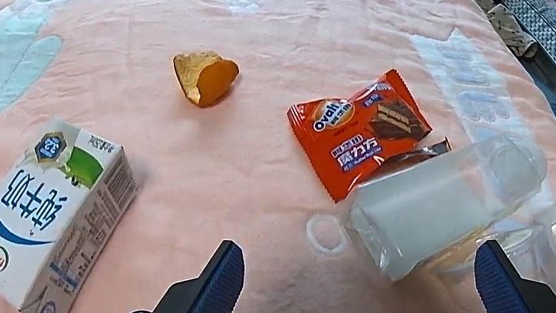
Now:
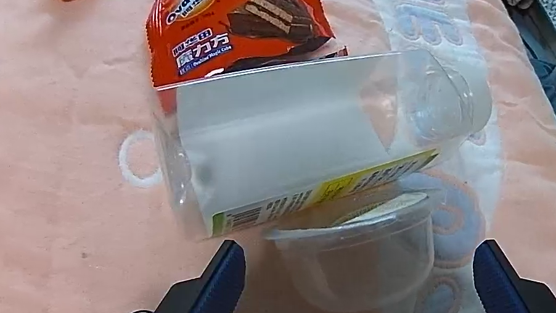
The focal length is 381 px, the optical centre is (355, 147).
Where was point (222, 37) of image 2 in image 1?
[372, 141]
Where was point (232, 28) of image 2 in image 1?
[376, 133]
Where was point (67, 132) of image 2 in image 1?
[255, 221]
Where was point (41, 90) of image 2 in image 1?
[214, 188]
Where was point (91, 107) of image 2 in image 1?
[269, 200]
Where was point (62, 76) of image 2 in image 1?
[230, 175]
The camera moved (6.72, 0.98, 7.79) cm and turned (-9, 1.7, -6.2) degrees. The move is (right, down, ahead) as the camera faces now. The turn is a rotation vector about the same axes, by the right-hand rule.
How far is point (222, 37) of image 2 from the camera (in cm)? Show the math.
Same point in image 1: (372, 141)
Lens distortion: too large to triangulate
Depth ≈ 16.4 cm
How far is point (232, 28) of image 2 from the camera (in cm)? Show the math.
Same point in image 1: (376, 133)
Lens distortion: too large to triangulate
Depth ≈ 16.7 cm
